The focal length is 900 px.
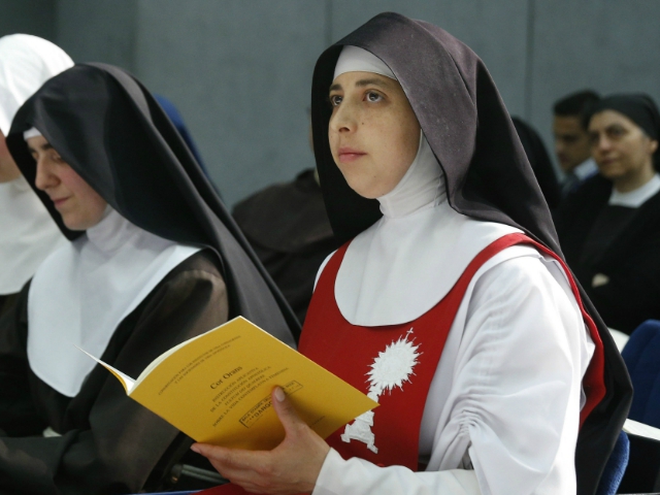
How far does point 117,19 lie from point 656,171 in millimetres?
3566

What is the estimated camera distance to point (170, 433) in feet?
7.26

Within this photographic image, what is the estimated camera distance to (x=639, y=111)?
5.34 metres

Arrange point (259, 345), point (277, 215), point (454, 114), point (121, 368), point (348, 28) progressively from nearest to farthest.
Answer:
1. point (259, 345)
2. point (454, 114)
3. point (121, 368)
4. point (277, 215)
5. point (348, 28)

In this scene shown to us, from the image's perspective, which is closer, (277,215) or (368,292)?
(368,292)

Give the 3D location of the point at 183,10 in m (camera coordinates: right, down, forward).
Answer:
(-0.99, -1.60, 6.08)

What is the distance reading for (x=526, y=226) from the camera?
1.82m

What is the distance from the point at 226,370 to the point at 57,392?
1145mm

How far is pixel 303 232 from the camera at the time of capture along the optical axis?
4.62 meters

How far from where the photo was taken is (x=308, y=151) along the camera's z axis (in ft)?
21.7

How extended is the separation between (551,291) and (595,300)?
131 inches

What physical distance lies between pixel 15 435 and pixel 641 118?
4015mm

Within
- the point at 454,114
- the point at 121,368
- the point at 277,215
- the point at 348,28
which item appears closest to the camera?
the point at 454,114

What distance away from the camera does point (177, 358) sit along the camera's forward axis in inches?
58.8

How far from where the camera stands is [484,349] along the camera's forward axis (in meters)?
1.63

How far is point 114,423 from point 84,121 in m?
0.86

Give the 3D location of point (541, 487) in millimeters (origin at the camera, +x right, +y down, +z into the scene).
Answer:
(358, 406, 1540)

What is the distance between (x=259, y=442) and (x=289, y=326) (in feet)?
3.16

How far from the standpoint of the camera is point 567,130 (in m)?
6.67

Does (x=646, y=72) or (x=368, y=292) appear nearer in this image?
(x=368, y=292)

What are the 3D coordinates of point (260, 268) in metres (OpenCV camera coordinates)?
(-0.21, 0.06, 2.67)

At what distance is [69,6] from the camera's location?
6290 mm

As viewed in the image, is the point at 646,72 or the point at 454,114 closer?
the point at 454,114
